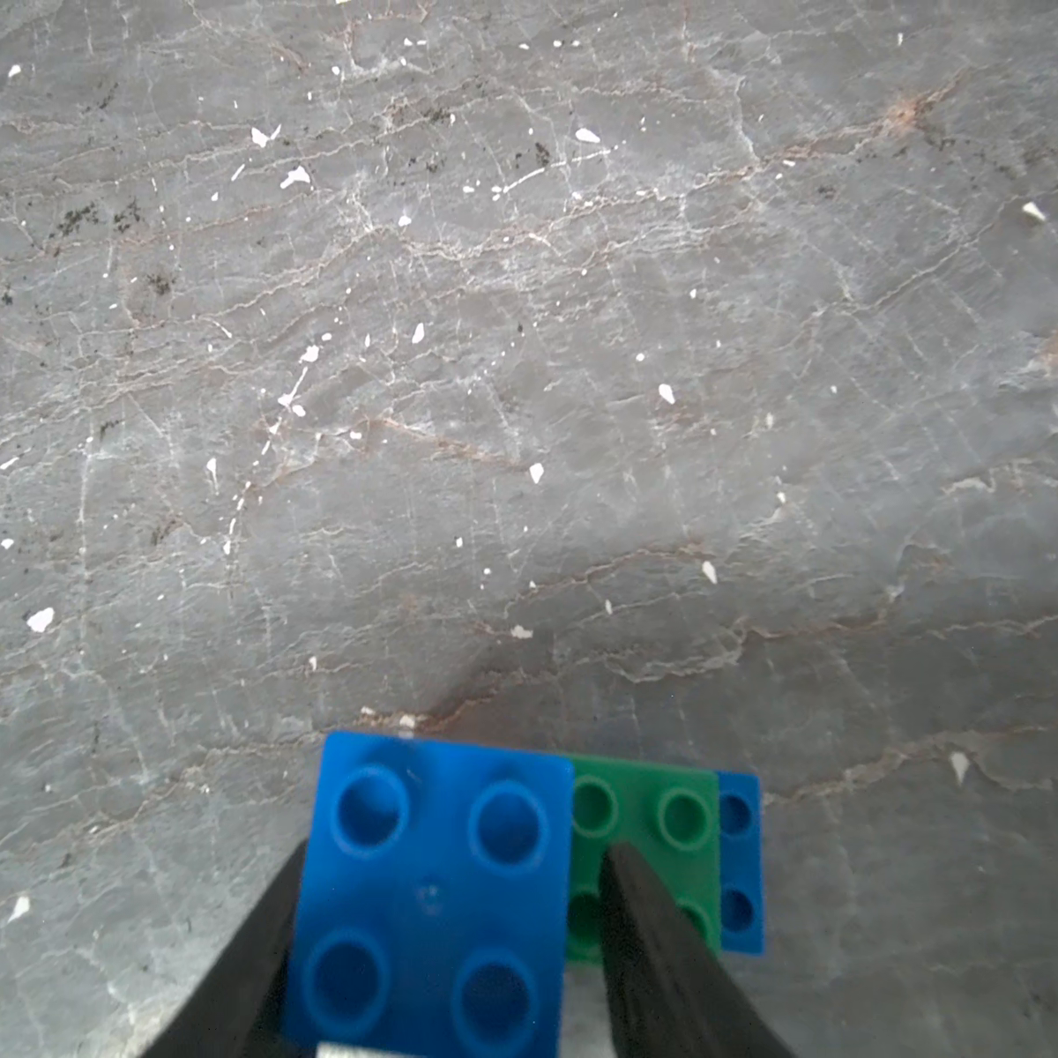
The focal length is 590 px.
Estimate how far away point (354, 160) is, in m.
0.225
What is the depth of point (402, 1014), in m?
0.065
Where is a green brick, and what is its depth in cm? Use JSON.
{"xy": [667, 795], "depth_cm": 10.3}
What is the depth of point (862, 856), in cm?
15.5
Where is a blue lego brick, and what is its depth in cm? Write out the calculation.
Position in the image: (427, 964)
Endpoints: (301, 887), (565, 911)
Apparent span = √((565 - 301)² + (911 - 887)²) = 265 px
Real span ≈ 3.1 cm
Depth = focal length × real span / apparent span = 590 × 3.1 / 265 = 6.9 cm
